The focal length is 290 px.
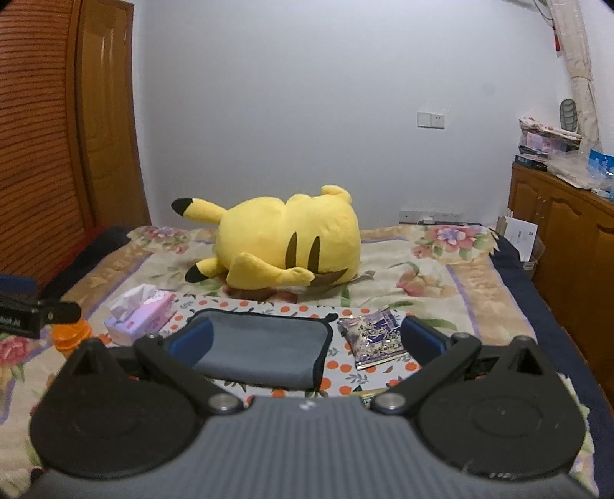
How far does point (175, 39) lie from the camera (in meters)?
1.377

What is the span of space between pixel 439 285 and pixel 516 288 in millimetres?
245

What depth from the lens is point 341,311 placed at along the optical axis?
613 millimetres

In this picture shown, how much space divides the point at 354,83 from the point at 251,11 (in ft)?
2.744

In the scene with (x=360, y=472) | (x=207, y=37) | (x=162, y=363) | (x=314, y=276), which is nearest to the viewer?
(x=360, y=472)

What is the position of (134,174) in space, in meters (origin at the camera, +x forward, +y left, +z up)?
(1.718, 1.264, 0.569)

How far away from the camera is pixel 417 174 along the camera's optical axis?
5.216 ft

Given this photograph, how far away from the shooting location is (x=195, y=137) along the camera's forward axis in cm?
168.7

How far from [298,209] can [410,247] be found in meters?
0.416

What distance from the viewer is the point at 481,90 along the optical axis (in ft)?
4.191

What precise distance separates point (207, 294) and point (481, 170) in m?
1.676

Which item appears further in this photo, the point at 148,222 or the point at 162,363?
the point at 148,222

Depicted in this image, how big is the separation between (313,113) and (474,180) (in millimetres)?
1081

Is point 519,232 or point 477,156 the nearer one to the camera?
point 519,232

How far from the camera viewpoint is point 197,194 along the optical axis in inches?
73.56

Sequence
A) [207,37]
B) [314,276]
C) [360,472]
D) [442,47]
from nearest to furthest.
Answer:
[360,472], [314,276], [442,47], [207,37]

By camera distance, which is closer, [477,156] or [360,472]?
[360,472]

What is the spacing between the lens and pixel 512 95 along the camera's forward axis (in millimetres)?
1226

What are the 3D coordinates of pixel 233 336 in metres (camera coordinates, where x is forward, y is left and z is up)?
(0.526, 0.147, -0.165)

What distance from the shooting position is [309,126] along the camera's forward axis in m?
1.572

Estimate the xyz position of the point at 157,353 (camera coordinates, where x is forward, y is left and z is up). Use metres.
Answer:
(0.074, 0.046, -0.031)

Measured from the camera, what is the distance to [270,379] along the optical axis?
1.405 feet

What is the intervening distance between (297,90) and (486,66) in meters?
1.206
